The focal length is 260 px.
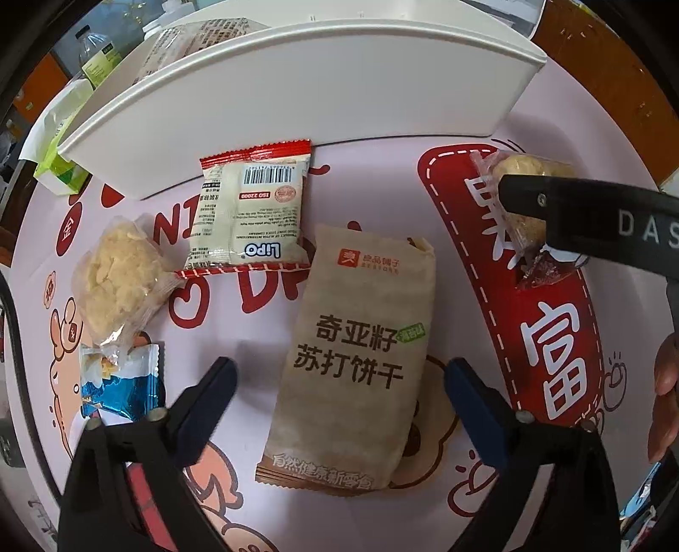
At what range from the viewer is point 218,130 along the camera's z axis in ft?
0.38

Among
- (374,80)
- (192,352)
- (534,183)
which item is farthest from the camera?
(192,352)

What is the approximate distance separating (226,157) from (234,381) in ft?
0.41

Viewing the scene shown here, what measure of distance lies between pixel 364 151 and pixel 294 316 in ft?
0.36

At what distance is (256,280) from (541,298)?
0.16m

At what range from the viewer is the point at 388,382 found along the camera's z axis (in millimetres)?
100

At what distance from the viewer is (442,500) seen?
0.09 metres

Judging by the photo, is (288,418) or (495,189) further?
(495,189)

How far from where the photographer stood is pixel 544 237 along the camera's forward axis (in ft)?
0.34

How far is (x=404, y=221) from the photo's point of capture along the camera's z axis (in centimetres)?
13.5

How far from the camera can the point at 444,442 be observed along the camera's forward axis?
0.10 metres

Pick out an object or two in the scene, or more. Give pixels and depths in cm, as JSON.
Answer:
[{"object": "brown pack", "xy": [356, 339], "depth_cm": 10.6}, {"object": "desk", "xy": [382, 178], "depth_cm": 14.3}, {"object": "bin", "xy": [296, 98], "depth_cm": 10.7}]

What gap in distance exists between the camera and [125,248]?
4.30 inches

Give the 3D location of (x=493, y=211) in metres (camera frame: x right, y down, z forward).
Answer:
(0.096, -0.047, 0.135)

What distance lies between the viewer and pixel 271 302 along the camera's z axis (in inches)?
4.98

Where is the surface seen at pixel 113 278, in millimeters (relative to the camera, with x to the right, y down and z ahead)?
(-121, -5, 103)

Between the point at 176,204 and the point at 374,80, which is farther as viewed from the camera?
the point at 176,204

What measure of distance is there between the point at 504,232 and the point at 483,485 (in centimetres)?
14.7
